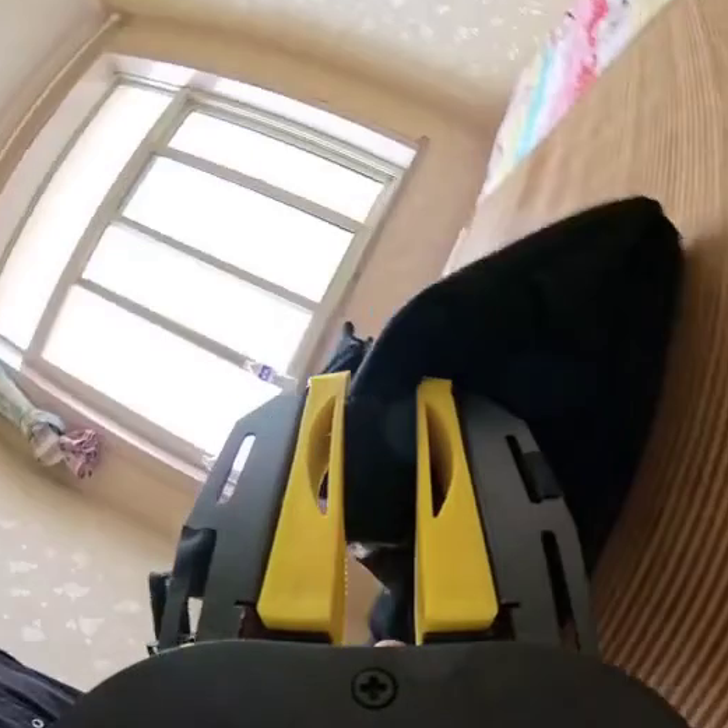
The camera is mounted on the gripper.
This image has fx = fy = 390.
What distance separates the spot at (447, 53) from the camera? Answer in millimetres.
It's roughly 1175 mm from the lens.
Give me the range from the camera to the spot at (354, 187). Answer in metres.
I'd estimate 1.669 m.
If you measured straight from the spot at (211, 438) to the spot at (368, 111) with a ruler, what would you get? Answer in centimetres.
Just about 150.8 cm.
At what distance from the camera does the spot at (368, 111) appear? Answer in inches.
Roughly 59.2 in from the viewpoint.
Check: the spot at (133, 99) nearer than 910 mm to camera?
Nope
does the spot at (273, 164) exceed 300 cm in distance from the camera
Nope
